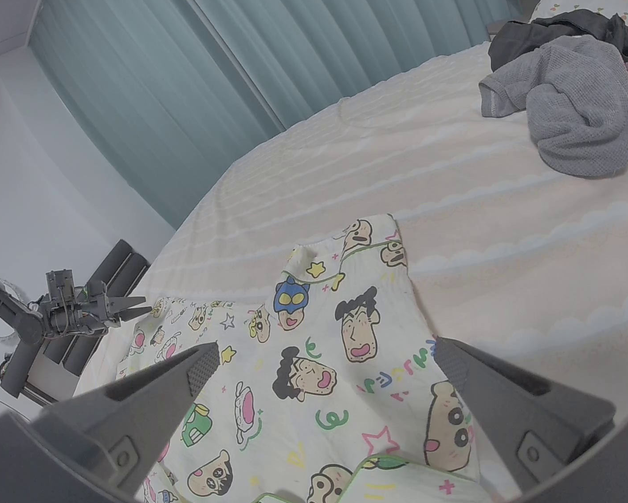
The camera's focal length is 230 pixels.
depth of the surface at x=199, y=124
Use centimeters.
Close to 135.4cm.
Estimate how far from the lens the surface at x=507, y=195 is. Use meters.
Somewhere near 0.176m.
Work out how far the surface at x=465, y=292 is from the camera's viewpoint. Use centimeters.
It's roughly 15.3cm from the lens.
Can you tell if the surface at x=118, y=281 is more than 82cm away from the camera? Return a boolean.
true
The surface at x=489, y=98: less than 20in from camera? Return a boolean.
true
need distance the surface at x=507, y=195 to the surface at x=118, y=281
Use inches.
Somewhere around 93.7in.
